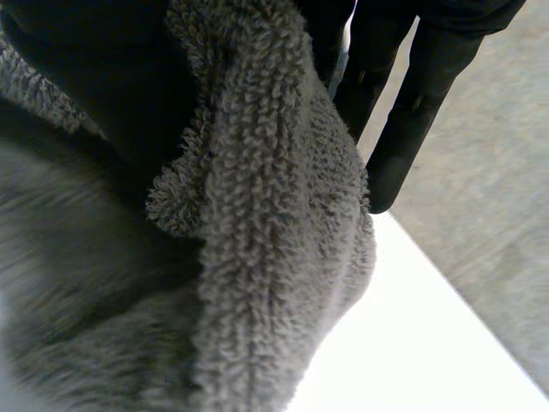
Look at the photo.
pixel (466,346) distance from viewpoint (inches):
14.3
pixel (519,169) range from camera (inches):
22.6
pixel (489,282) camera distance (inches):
22.2
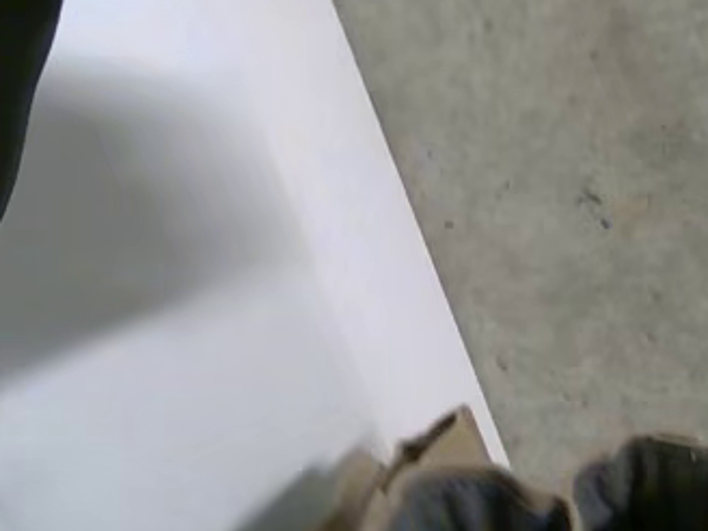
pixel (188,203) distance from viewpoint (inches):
11.7
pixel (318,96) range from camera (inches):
17.6
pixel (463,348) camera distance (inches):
21.2
